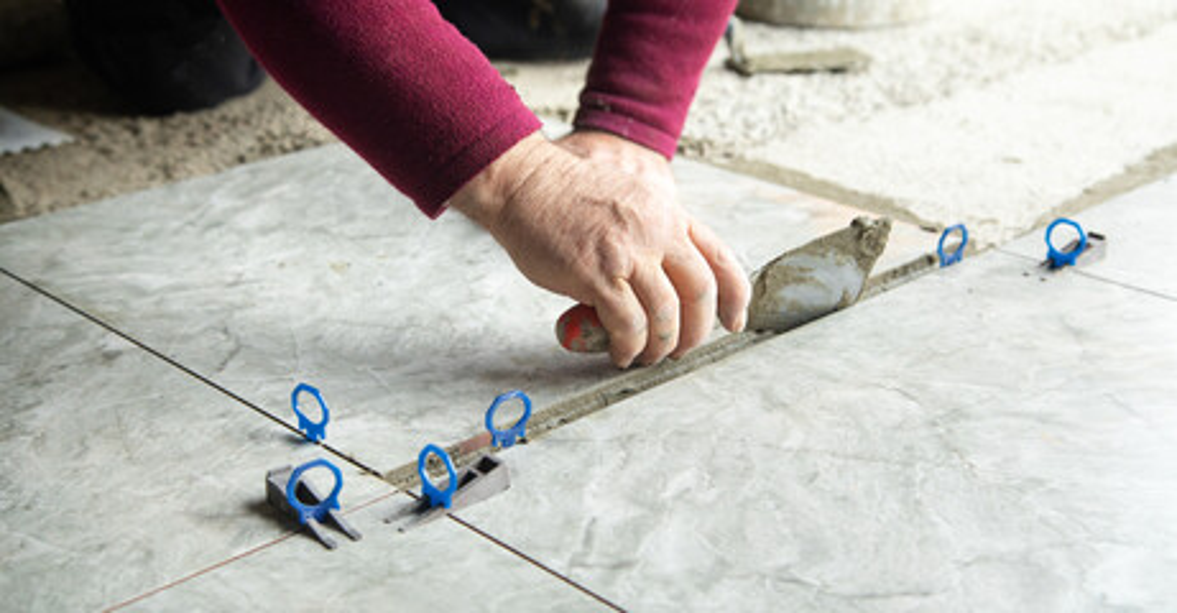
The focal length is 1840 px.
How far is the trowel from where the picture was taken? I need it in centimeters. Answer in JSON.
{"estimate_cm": 109.0}
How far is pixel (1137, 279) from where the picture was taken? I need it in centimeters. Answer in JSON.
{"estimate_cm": 116.2}
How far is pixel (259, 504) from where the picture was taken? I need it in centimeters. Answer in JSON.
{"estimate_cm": 93.4}
